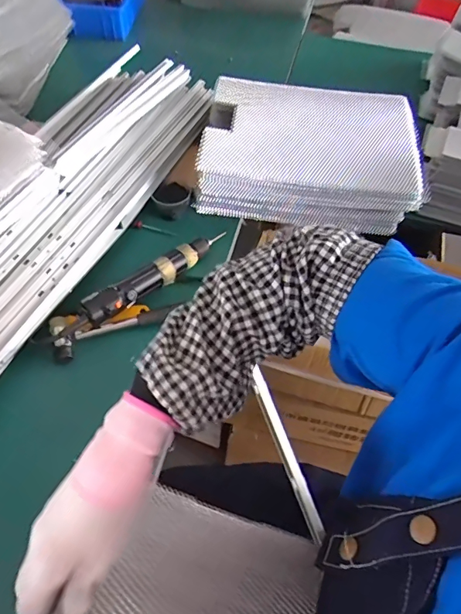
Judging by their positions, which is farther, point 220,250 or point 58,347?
point 220,250

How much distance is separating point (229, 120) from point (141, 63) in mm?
269

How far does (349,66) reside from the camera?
1.01 meters

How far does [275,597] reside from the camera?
1.348 feet

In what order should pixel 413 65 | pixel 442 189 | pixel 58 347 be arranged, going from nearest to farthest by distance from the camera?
pixel 58 347 → pixel 442 189 → pixel 413 65

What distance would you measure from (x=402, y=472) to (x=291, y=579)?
0.693ft

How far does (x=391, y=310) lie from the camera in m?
0.30

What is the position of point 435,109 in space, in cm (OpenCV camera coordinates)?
(36.4, -35.0, 76.4)

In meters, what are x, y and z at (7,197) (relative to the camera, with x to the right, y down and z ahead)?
(-0.288, -0.141, 0.556)

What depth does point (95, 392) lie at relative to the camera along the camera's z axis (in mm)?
622

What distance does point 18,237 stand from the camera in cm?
58.0

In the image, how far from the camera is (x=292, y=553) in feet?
1.42

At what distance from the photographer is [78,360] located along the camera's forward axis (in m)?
0.61

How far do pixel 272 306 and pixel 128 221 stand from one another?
0.39 m

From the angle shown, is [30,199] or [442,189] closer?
[30,199]

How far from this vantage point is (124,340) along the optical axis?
625 millimetres

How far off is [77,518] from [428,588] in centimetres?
21.8

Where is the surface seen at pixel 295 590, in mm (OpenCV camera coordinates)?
(62, 274, 417)

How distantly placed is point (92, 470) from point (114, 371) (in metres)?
0.33

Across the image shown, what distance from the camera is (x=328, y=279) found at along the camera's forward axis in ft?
1.13

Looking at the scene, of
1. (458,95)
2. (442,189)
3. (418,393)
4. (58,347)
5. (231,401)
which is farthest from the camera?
(458,95)

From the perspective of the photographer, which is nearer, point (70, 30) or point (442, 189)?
point (442, 189)

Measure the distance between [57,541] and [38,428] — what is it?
339 millimetres
